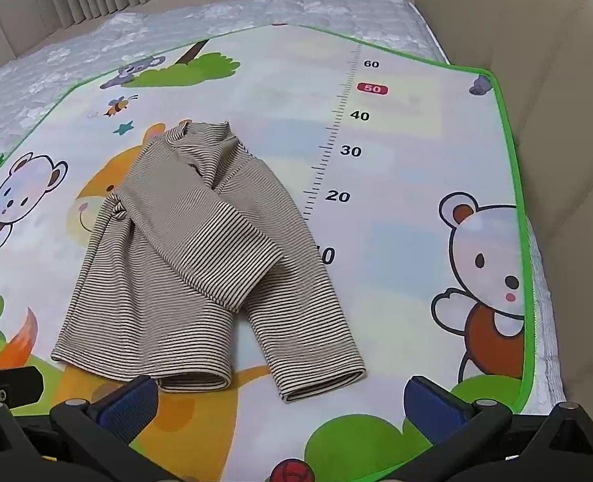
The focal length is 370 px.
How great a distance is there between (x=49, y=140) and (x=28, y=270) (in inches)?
14.56

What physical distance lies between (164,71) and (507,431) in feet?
3.037

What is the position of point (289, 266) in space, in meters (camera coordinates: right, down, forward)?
(-0.008, 0.029, 0.436)

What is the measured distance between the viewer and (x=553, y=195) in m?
0.410

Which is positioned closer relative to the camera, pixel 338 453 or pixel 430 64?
pixel 338 453

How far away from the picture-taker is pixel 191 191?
0.452 meters

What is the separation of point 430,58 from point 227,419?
832 millimetres

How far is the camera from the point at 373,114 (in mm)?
619

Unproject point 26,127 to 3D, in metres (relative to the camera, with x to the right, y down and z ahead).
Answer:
(-0.688, -0.322, 0.767)

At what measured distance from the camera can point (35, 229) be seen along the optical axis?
53.0 centimetres

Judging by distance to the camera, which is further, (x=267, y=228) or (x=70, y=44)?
(x=70, y=44)

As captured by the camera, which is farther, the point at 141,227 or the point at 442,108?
the point at 442,108

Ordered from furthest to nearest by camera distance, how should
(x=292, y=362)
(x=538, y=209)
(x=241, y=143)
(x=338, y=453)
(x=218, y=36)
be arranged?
(x=218, y=36), (x=241, y=143), (x=538, y=209), (x=292, y=362), (x=338, y=453)

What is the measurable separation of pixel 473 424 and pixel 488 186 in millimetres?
494

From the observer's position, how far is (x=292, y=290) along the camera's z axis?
1.372 feet

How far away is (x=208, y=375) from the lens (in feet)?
1.189

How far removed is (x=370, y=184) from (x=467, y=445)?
473 millimetres

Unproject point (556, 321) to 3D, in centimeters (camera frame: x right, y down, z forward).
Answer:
(32.2, 8.8, 37.9)

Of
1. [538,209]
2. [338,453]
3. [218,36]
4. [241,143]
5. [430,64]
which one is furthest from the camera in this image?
[218,36]

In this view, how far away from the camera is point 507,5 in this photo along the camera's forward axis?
48.7 centimetres

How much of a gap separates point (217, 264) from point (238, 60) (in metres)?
0.579

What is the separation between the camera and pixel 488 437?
68 millimetres

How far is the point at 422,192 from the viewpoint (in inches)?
19.80
